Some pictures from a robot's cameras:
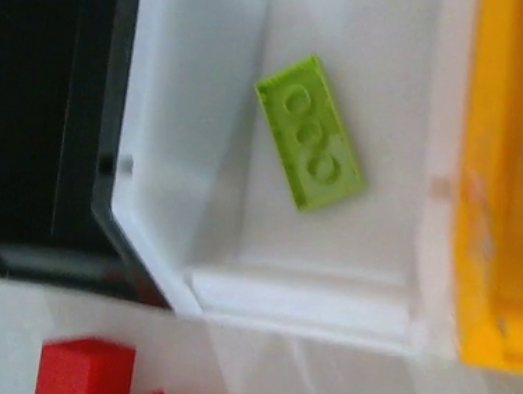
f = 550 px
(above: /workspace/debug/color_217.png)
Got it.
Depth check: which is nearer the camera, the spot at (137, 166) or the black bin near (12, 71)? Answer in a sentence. In the depth comparison of the spot at (137, 166) and the black bin near (12, 71), the closer one is the spot at (137, 166).
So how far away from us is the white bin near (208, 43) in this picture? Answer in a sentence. In camera coordinates, the white bin near (208, 43) has a depth of 23.4cm.
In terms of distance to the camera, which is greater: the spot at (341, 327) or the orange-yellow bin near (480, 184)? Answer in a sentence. Of the spot at (341, 327) and the orange-yellow bin near (480, 184), the one sitting further away is the spot at (341, 327).
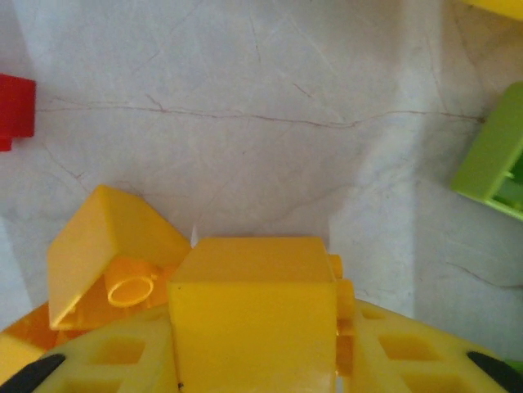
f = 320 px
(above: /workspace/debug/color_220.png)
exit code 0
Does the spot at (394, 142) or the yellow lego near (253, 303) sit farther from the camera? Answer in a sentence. Of the spot at (394, 142) and the yellow lego near (253, 303), the camera is farther from the spot at (394, 142).
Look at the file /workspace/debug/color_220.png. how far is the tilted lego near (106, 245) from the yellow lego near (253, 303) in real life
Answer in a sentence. Going straight from the yellow lego near (253, 303) to the tilted lego near (106, 245) covers 4.2cm.
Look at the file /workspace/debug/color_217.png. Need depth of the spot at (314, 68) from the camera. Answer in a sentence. The distance from the camera to the spot at (314, 68) comes out to 24.8cm.
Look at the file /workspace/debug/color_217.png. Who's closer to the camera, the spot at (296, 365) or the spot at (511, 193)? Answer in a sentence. Weighing the spot at (296, 365) against the spot at (511, 193) for camera distance, the nearer is the spot at (511, 193).
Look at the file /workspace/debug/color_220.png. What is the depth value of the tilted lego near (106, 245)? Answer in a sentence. Seen from the camera, the tilted lego near (106, 245) lies at a depth of 8.3cm.
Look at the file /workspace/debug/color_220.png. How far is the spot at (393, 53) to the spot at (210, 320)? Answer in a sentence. Measured in 3D, the distance from the spot at (393, 53) to the spot at (210, 320) is 8.7cm.
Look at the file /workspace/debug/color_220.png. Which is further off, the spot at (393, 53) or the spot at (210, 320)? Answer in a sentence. Looking at the spot at (393, 53) and the spot at (210, 320), the one further back is the spot at (393, 53).
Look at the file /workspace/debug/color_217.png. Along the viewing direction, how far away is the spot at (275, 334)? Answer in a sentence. The camera sees the spot at (275, 334) at a depth of 25.5cm.
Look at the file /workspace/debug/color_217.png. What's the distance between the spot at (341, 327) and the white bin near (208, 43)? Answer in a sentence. Taking depth into account, the spot at (341, 327) and the white bin near (208, 43) are 12.7cm apart.
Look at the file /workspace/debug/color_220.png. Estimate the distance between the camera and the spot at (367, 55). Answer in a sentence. The spot at (367, 55) is at a depth of 9.2cm.
